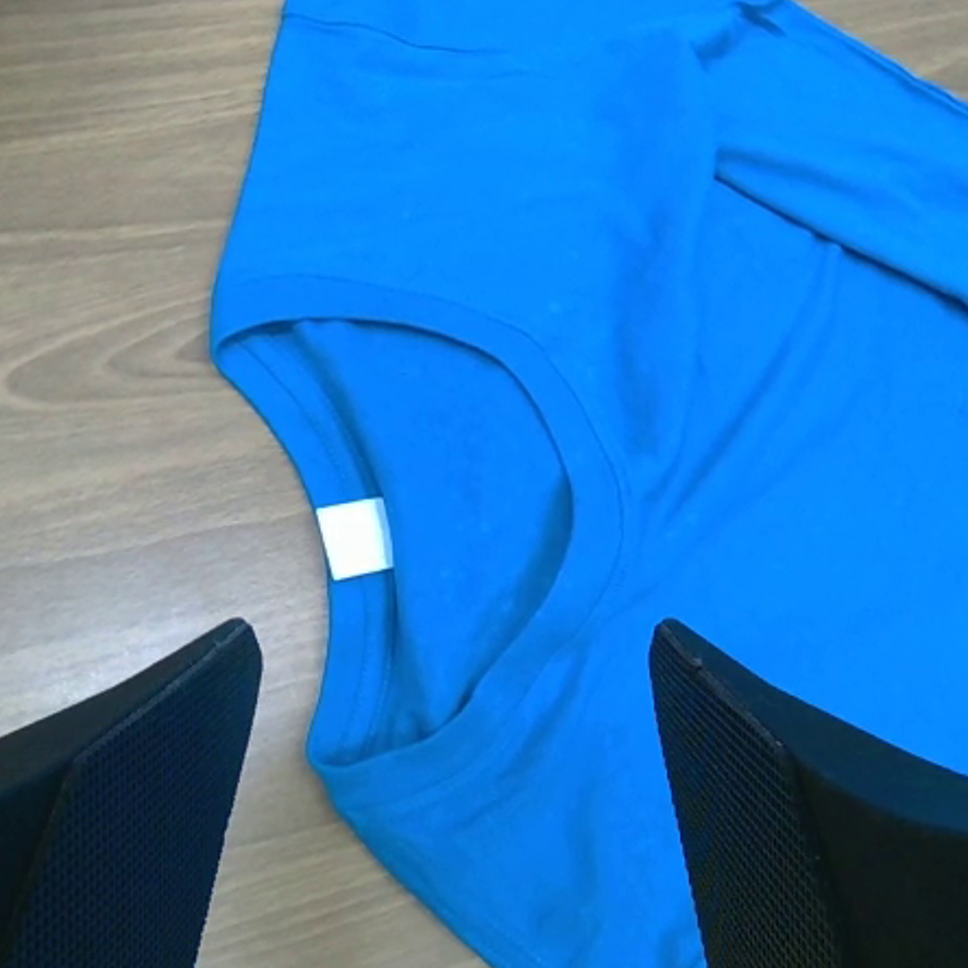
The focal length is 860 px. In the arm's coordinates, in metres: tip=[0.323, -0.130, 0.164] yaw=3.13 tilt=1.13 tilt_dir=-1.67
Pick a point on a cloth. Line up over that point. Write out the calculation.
Cloth: pixel (652, 328)
Spot straight below the gripper: (388, 691)
Error right in the picture: about 0.099 m
Error up in the picture: about 0.141 m
Picture right, in the arm's axes = (cos(yaw), sin(yaw)) = (cos(3.13), sin(3.13)) = (-1.000, 0.012)
Picture up, in the arm's axes = (-sin(yaw), cos(yaw)) = (-0.012, -1.000)
Move = error right * picture right + error up * picture up = 0.099 * (-1.000, 0.012) + 0.141 * (-0.012, -1.000) = (-0.101, -0.140) m
Target = tip + move = (0.323, -0.130) + (-0.101, -0.140) = (0.222, -0.270) m
Length of the move = sqrt((-0.101)^2 + (-0.140)^2) = 0.173 m
Already lined up (within 0.02 m)? 0.173 >= 0.02, so no
